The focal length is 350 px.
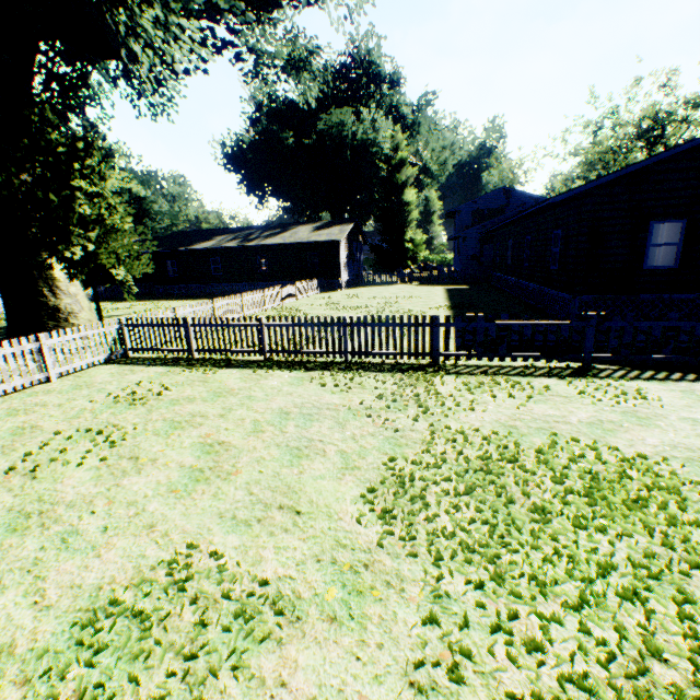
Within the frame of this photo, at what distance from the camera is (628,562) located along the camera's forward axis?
3203mm

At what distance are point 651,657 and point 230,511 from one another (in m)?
3.91

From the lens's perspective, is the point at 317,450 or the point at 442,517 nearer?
the point at 442,517

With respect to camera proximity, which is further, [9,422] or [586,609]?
[9,422]

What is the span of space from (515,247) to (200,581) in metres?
24.4

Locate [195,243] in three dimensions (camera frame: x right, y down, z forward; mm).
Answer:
(-15159, -10445, 34281)

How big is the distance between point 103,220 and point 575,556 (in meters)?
15.5

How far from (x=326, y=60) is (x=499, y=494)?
32.7 m

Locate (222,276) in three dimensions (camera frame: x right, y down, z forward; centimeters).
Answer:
(-1249, -724, 3431)

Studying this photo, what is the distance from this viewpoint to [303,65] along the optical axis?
26.5 metres

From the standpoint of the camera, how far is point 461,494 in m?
4.17

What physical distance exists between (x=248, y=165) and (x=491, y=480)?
46881 mm

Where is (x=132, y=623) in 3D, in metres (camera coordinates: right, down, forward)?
(-1.78, 2.24, 2.87)

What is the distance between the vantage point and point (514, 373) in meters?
8.30

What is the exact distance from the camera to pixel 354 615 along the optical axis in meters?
2.85

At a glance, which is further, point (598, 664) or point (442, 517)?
point (442, 517)

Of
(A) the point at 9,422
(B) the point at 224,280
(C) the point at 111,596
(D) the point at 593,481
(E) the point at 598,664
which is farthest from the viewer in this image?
(B) the point at 224,280

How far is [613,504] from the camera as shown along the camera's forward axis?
12.6ft

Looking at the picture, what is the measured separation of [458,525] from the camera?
3678mm

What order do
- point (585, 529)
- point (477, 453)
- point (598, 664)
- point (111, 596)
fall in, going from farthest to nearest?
1. point (477, 453)
2. point (585, 529)
3. point (111, 596)
4. point (598, 664)

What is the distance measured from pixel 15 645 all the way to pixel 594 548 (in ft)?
16.4

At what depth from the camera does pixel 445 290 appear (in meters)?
28.3

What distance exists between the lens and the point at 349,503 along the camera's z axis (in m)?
4.15
